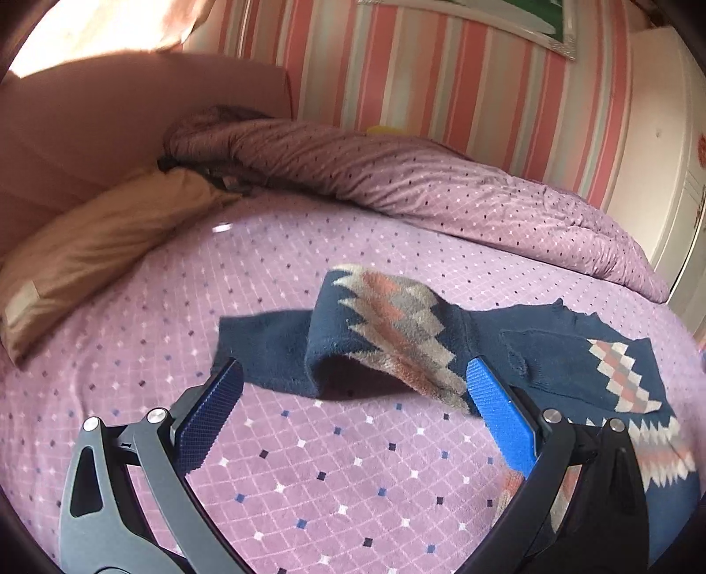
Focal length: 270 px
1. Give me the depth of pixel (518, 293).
47.3 centimetres
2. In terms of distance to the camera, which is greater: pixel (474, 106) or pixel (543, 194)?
pixel (474, 106)
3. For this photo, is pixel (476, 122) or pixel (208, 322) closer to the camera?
pixel (208, 322)
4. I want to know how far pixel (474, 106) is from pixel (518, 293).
130.5 centimetres
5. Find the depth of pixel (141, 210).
45.2 centimetres
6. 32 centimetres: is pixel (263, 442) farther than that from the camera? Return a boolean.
false
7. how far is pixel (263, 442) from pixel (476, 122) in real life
167.9 centimetres
